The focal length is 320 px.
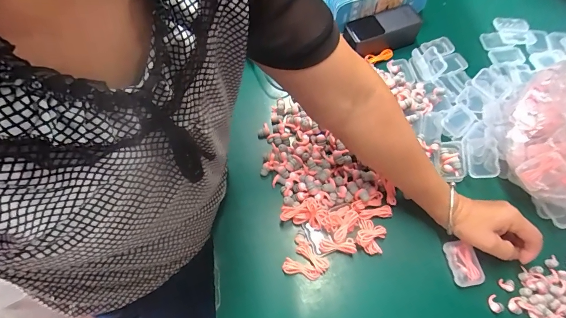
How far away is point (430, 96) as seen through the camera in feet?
1.723

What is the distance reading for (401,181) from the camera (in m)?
0.409

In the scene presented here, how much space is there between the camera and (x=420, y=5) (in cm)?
60.8

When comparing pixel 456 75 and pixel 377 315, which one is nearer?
pixel 377 315

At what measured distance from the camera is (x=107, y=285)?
14.08 inches

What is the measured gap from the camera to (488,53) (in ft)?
2.006

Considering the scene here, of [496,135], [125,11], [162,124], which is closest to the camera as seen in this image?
[125,11]

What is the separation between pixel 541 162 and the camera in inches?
17.00

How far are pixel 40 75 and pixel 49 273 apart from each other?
22.6 cm

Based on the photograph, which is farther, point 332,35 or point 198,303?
point 198,303

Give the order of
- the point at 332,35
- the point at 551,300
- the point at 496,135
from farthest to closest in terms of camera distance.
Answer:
1. the point at 496,135
2. the point at 551,300
3. the point at 332,35

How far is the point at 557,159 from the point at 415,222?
7.51 inches

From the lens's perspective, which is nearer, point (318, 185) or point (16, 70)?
point (16, 70)

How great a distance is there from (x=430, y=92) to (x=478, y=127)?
0.093 meters

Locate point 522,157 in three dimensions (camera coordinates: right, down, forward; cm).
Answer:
(34.2, -0.2, 45.5)

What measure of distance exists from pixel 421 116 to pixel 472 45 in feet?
0.842

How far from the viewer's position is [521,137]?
444mm

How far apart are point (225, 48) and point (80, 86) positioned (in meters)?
0.148

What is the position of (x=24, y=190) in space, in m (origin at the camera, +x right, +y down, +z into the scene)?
(-0.157, 0.019, 0.193)

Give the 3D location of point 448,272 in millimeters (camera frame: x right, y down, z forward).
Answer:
(219, 151, 422)

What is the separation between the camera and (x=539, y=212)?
45.3 centimetres

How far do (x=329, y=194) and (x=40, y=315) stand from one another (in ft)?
2.608

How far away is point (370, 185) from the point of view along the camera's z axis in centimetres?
45.4
